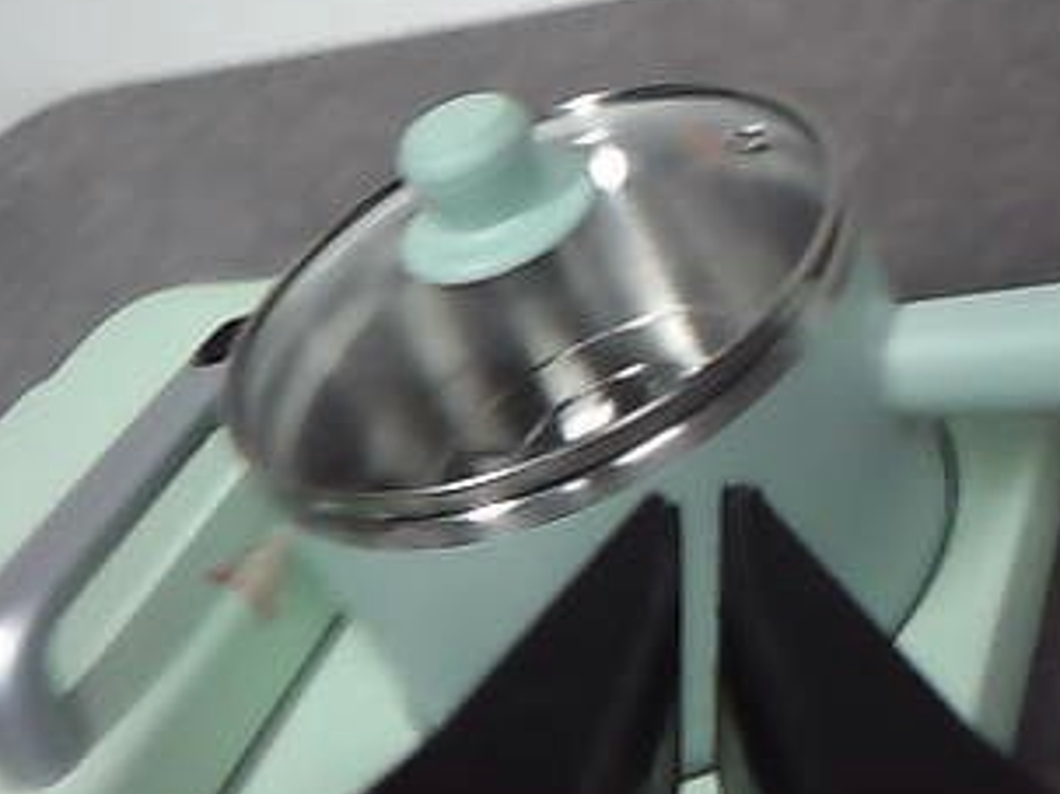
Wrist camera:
[request] How far does the lid extend at its longest?
[reply] ~0.147 m.
[request] For this image, determine the depth of the lid.
[reply] ~0.368 m.
